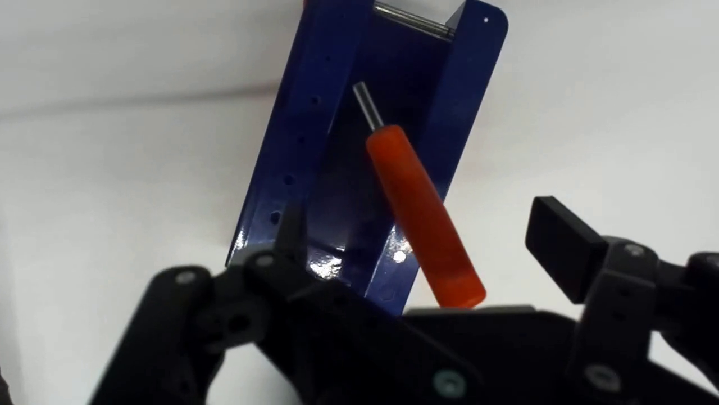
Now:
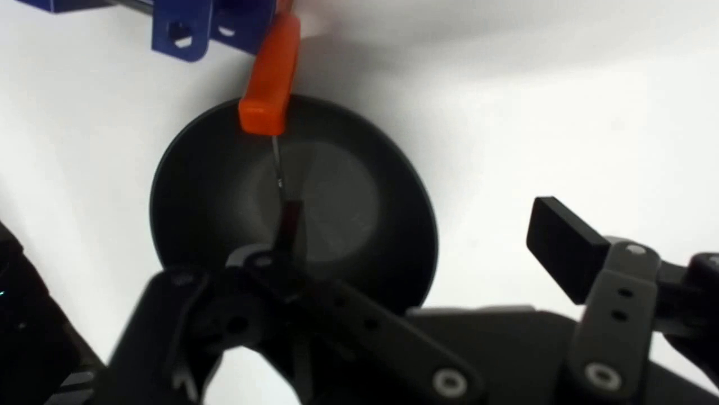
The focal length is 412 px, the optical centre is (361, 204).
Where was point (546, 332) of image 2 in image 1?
on the gripper
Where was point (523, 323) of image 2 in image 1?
on the gripper
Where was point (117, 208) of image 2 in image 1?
out of view
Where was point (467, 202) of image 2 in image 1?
out of view
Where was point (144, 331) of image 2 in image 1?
on the gripper
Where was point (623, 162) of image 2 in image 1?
out of view
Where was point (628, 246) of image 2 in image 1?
on the gripper
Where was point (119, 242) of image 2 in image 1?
out of view
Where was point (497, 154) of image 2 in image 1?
out of view
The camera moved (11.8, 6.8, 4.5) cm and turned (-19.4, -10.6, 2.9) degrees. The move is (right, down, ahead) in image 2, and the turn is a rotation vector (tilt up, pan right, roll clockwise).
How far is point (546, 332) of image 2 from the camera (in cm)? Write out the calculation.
In image 1: it moves with the camera, so can't triangulate
Depth ~ 8.8 cm
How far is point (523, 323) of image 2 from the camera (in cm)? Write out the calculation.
In image 1: it moves with the camera, so can't triangulate
Depth ~ 9.0 cm
